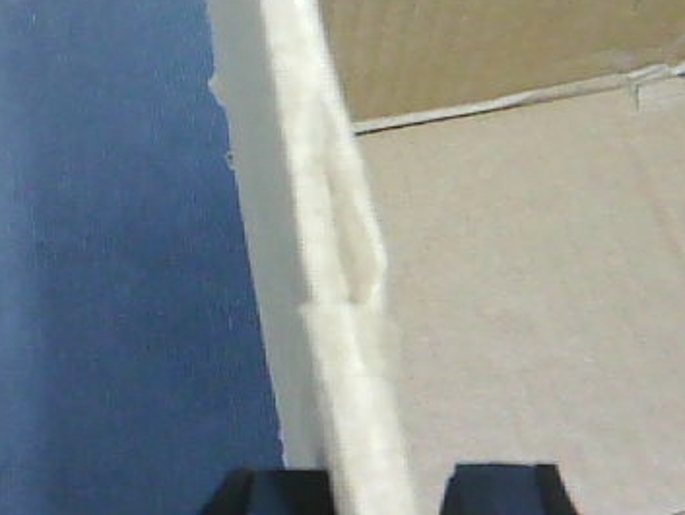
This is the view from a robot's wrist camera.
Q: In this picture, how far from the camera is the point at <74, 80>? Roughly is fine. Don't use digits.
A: Five hundred thirty-seven millimetres.
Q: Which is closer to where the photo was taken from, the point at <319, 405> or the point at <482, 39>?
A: The point at <319, 405>.
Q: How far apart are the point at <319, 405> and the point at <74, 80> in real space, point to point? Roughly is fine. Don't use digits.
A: Four hundred seventy-eight millimetres.
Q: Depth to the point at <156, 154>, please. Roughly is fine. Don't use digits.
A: Five hundred five millimetres.
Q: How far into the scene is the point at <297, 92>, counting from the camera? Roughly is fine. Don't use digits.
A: One hundred two millimetres.
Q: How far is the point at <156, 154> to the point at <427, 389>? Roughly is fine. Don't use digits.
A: Two hundred sixty-one millimetres.
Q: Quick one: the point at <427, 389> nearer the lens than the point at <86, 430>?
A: Yes.
